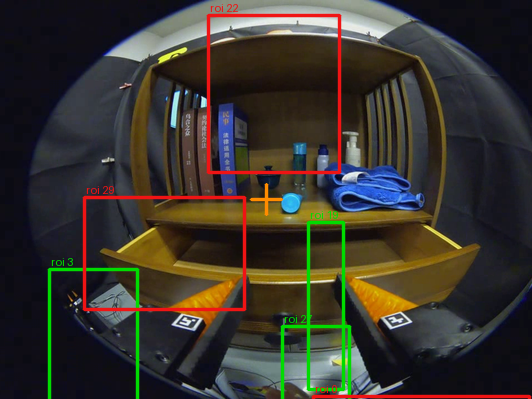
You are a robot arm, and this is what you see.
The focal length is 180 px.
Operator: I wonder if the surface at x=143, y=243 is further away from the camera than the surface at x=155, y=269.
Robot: Yep
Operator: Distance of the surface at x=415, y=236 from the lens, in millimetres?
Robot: 236 mm
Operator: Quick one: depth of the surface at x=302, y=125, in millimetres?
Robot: 551 mm
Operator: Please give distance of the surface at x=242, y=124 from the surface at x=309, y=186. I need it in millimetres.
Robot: 295 mm
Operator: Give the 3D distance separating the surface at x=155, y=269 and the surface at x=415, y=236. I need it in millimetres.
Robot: 394 mm
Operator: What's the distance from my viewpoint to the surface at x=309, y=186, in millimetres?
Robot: 520 mm
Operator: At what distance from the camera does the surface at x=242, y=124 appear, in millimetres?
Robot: 500 mm
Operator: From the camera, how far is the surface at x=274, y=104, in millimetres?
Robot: 544 mm
